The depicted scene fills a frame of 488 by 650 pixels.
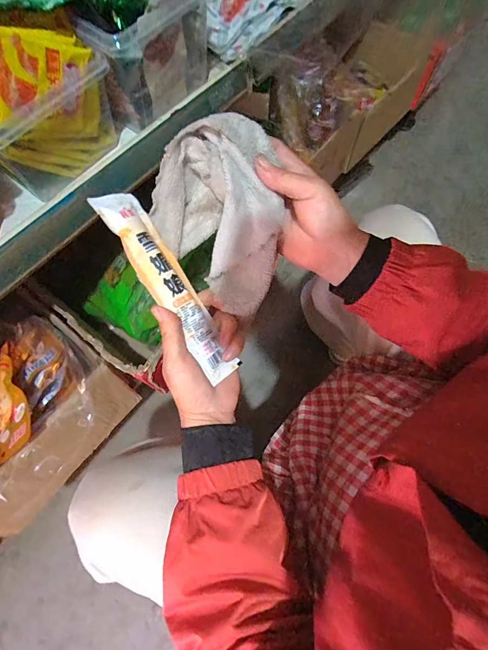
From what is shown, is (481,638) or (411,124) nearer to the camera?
(481,638)

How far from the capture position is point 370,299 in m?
0.32

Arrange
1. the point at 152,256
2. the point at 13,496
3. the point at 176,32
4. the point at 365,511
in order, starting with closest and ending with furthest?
1. the point at 365,511
2. the point at 152,256
3. the point at 176,32
4. the point at 13,496

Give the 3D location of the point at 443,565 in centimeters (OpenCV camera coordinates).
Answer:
(8.1, 9.8, 14.0)

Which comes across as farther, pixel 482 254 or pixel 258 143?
pixel 482 254

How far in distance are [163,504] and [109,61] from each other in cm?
43.7

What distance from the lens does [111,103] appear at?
395 mm

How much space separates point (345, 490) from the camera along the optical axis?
31.4 centimetres

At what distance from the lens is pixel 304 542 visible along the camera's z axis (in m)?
0.33

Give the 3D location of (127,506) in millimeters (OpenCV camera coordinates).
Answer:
(-108, 169, 319)

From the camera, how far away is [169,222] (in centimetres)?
31.8

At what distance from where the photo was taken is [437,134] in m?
1.02

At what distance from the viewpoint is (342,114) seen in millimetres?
604

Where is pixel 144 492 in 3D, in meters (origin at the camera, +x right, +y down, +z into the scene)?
(-0.095, 0.161, 0.332)

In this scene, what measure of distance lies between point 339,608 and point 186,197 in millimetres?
321

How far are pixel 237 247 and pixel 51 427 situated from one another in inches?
14.75

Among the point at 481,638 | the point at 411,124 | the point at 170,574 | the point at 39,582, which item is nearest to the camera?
the point at 481,638

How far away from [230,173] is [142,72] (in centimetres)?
21.0

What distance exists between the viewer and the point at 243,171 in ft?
0.93

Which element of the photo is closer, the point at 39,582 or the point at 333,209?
the point at 333,209

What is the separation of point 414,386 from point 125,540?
0.32 metres

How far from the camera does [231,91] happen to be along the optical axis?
0.48 m

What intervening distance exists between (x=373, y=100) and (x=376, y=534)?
75.0 centimetres
